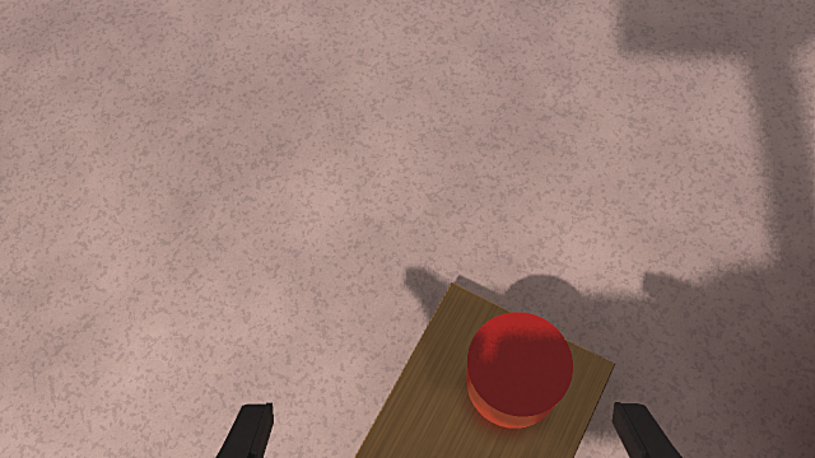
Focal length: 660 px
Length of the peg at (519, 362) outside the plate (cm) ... 3
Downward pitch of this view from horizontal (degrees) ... 67
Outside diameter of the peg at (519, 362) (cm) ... 4
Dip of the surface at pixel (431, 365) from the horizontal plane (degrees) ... 0
